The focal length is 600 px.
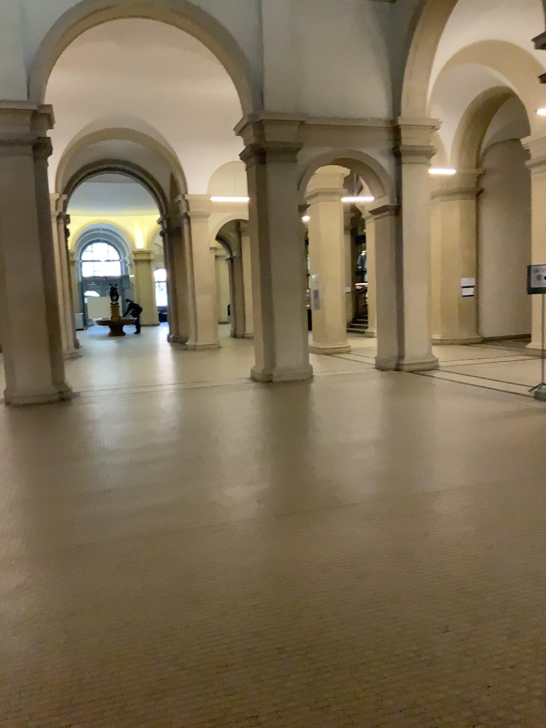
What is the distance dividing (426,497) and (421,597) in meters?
1.44

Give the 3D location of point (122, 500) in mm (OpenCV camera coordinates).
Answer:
(-1135, 1097, 4582)

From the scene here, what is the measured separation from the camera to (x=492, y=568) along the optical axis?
3291mm

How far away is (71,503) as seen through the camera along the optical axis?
4.55 metres

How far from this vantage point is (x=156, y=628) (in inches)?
111

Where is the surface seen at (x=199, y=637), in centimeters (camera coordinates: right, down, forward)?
(-33, 128, 275)

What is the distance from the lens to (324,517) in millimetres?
4129

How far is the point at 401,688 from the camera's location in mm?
2355

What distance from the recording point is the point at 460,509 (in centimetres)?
415

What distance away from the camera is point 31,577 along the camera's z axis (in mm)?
3398

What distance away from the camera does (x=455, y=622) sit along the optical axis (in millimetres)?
2779

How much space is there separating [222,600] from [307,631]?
514mm

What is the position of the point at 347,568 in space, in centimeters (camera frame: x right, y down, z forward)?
(42, 119, 337)

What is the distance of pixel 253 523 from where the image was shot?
407 cm

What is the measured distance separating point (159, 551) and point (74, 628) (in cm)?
86
